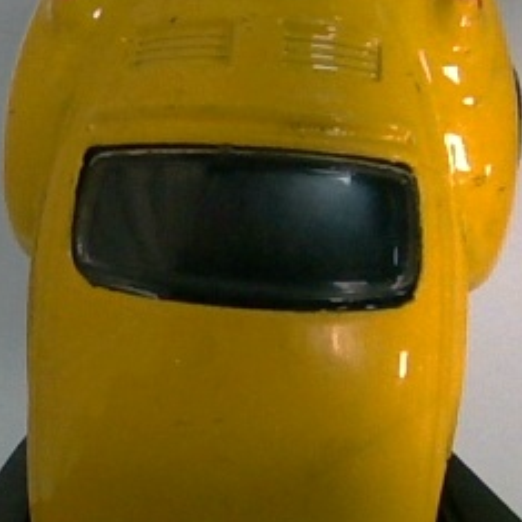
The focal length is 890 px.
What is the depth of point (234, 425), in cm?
6.9
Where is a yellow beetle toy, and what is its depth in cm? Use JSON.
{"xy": [245, 358], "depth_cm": 6.8}
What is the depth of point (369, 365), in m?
0.068
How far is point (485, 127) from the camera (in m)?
0.077
